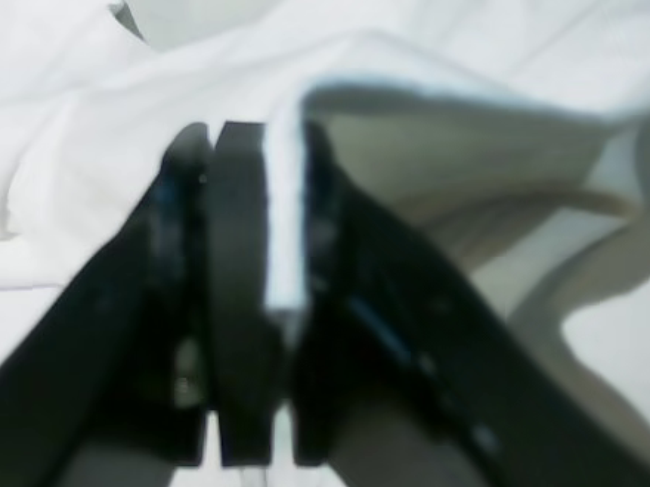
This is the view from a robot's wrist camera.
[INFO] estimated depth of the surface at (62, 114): 0.228 m
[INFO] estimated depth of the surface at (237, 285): 0.094 m
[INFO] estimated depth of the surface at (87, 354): 0.075 m
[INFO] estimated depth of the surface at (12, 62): 0.265 m
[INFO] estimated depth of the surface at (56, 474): 0.062 m
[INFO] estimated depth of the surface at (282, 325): 0.095 m
